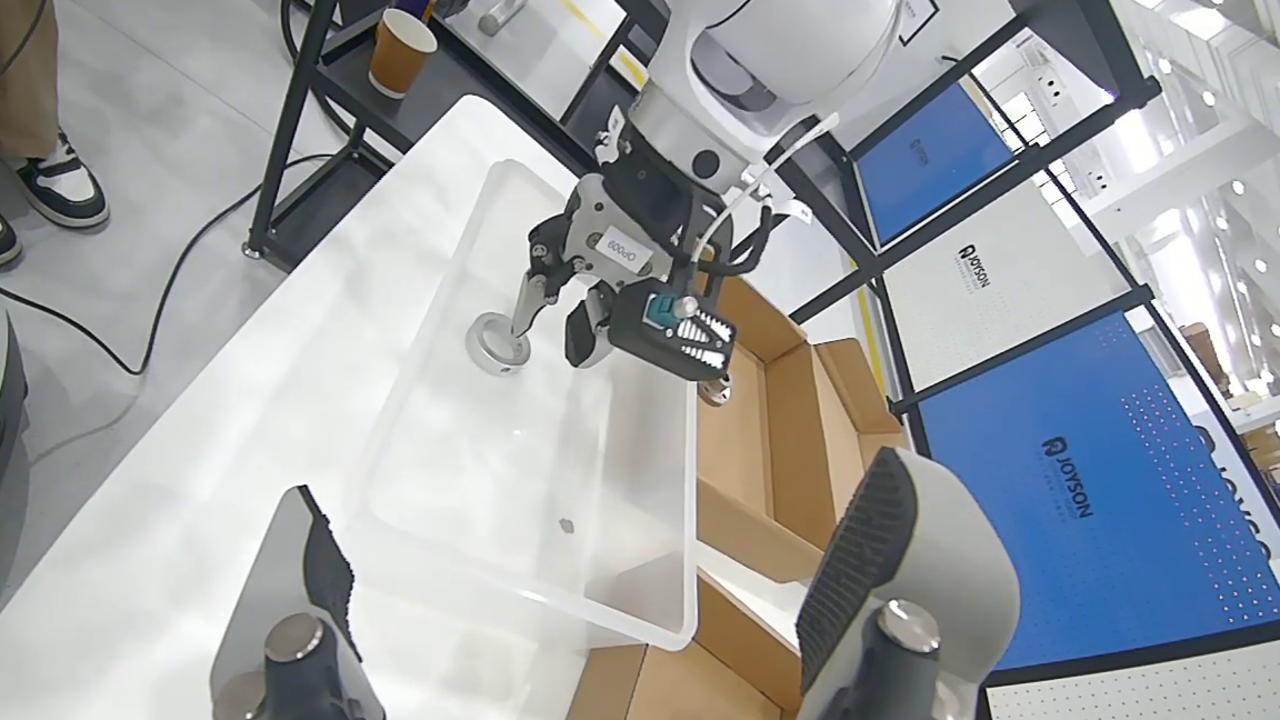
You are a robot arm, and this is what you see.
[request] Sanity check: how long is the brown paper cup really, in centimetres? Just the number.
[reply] 11
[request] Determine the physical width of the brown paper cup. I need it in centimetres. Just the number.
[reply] 7
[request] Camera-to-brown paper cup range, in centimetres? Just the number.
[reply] 70
